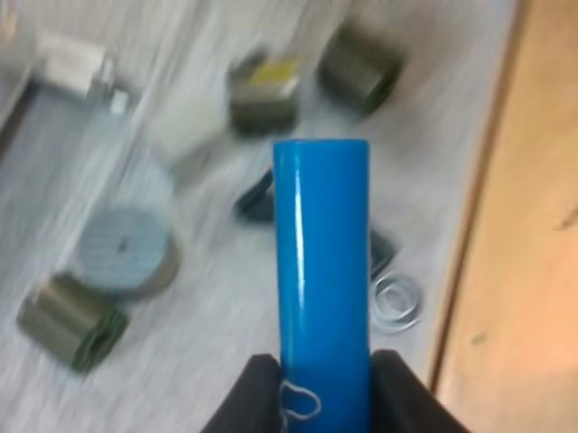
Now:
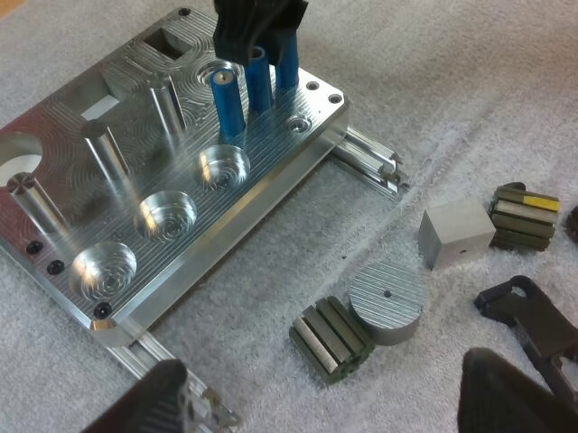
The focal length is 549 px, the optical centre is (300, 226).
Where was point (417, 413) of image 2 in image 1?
[196, 359]
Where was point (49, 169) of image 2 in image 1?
out of view
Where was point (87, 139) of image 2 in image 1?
out of view
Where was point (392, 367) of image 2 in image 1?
[160, 319]
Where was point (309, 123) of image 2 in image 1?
out of view
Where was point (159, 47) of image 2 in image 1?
out of view
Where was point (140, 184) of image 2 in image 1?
out of view
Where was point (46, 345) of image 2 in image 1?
out of view
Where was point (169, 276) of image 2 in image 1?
out of view
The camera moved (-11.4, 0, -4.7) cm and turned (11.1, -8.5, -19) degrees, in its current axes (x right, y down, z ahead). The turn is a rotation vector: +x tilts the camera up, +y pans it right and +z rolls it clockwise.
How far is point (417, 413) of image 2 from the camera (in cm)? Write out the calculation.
In image 1: (196, 359)
Lens distortion: small
Without the rotation = (196, 359) rotated by (-11.1, 8.5, 19) degrees = (217, 442)
Shift in x = 217 - 417 = -200 px
Pixels from centre = 217 - 300 = -83 px
Depth = (focal length * move right - pixels from centre * move ahead) / shift = (549 * (-11.4) - (-83) * (-4.7)) / (-200) = (-6258.6 - 390.1) / (-200) = -6648.7 / (-200) = 33.2 cm
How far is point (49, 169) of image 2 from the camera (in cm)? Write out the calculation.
In image 1: out of view, so can't triangulate
Depth by eye ≈ 37.3 cm
